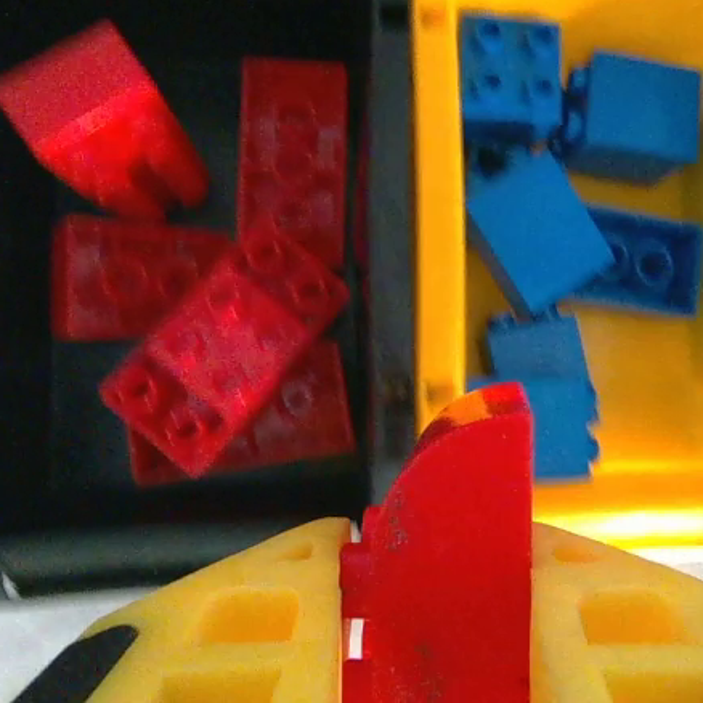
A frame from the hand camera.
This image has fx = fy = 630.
If the red lego at pixel (81, 101) were shoved sideways into the blue lego at pixel (629, 129), which side of the red lego at pixel (81, 101) would take the hit, left or right, as the camera sees it?
Right
Should a planner that only sees the right half of the picture be able to grasp the black bin at pixel (34, 503)?
No
Between the red lego at pixel (81, 101) and the blue lego at pixel (629, 129), which would max() with key set to pixel x return, the blue lego at pixel (629, 129) or the red lego at pixel (81, 101)?
The blue lego
